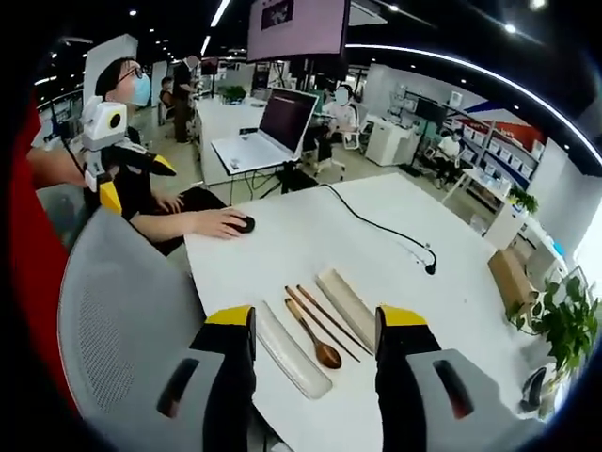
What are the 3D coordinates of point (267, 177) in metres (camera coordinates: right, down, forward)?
(-0.518, -0.529, 2.376)

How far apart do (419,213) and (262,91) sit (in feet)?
11.83

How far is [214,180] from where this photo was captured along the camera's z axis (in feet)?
6.89

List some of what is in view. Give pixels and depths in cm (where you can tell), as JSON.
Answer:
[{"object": "black cable", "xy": [381, 226]}, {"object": "potted plant", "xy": [563, 325]}, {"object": "mouse", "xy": [248, 224], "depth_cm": 54.8}, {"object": "laptop", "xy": [267, 132], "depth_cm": 85.7}, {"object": "grey mesh chair", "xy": [122, 319]}]

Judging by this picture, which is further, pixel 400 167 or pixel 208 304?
pixel 400 167

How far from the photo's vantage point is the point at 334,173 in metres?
2.74

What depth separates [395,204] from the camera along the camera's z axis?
0.84 metres

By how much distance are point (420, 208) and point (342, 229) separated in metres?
0.50

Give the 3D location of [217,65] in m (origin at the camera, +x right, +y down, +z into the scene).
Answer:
(-1.841, -3.102, 2.756)

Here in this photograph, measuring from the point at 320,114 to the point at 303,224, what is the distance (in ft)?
5.37

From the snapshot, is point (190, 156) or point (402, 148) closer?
point (190, 156)

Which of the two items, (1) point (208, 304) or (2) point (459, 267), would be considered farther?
(2) point (459, 267)

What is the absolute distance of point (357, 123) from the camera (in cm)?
216.8

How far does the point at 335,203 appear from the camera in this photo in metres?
0.75

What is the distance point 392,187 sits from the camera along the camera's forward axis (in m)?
0.98

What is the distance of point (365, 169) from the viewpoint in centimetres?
310.1

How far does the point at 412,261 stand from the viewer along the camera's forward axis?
0.58 metres

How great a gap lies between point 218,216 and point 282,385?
452 millimetres
